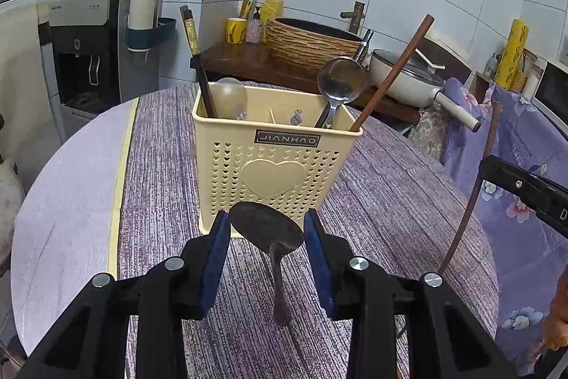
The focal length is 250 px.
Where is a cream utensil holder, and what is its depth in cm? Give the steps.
Position in the image: (272, 160)
Endpoints: (196, 161), (349, 152)
Size in the image = √((349 − 196)² + (161 − 152)²) = 153 px
Real size ≈ 13.2 cm
Depth = focal length × real size / size in the image = 250 × 13.2 / 153 = 21.6 cm
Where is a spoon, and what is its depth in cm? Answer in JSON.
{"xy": [341, 79], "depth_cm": 22.1}
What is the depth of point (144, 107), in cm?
46.2
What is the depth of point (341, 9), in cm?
97.9
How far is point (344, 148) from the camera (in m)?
0.211
